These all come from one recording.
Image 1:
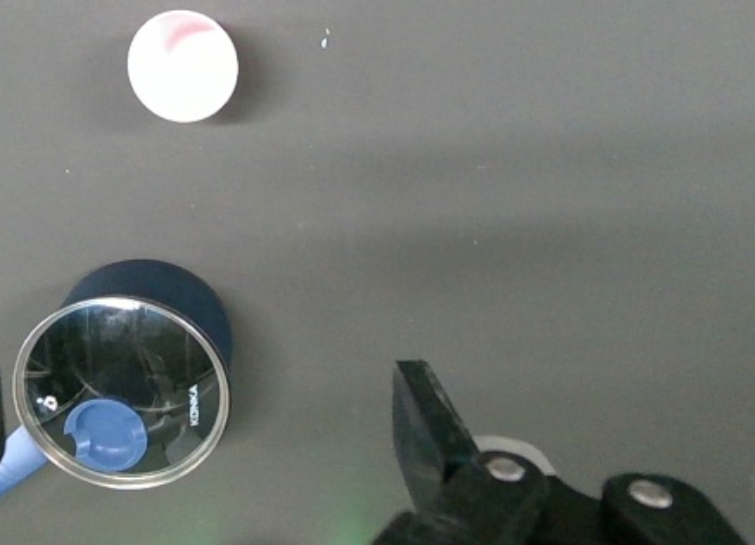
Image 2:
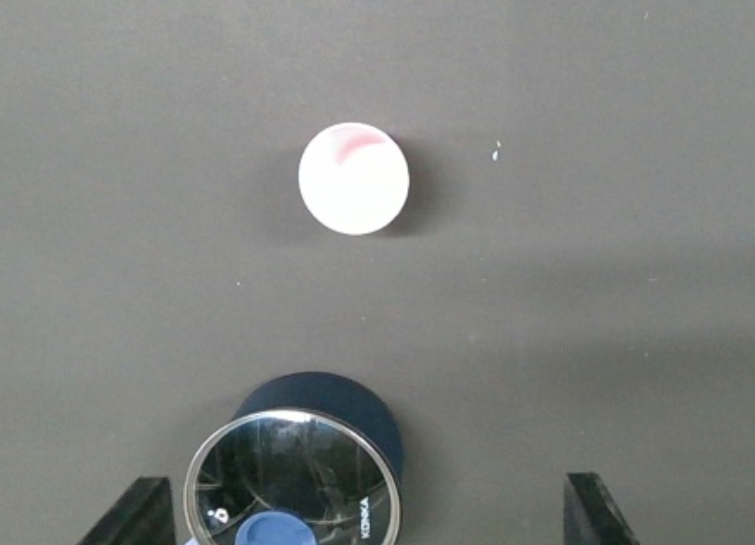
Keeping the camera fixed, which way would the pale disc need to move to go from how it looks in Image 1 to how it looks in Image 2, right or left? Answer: right
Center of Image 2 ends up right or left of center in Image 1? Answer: left
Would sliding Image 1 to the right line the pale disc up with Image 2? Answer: yes
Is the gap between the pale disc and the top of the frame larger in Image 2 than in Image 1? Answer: yes
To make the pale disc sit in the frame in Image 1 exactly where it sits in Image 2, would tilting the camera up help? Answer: yes
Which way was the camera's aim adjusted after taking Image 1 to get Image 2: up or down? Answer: up
